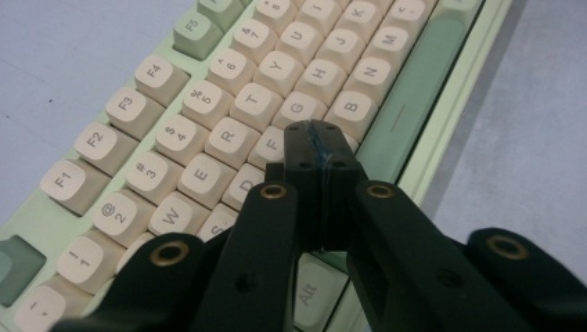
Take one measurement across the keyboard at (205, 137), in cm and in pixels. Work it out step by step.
Physical span ≈ 21.3 cm
Opposite edges: (28, 198), (493, 38)
Span in the image = √((493 − 28)² + (198 − 38)²) = 492 px
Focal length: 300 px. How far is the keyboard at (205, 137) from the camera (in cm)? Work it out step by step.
Depth = focal length × physical span / span in the image = 300 × 21.3 / 492 = 13.0 cm
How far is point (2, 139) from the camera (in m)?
0.181
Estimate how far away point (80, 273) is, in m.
0.104
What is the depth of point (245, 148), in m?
0.120
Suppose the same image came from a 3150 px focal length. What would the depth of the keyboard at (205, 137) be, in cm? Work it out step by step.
Depth = focal length × physical span / span in the image = 3150 × 21.3 / 492 = 136.4 cm
